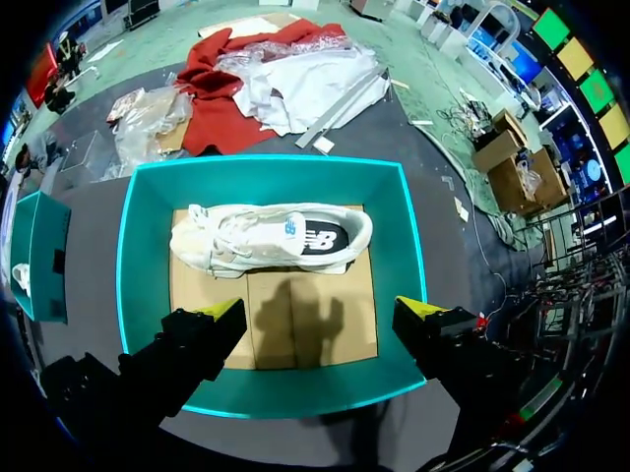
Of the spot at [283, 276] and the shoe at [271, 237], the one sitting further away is the spot at [283, 276].
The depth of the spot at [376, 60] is 71.9 inches.
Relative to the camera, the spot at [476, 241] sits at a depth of 55.9 inches.
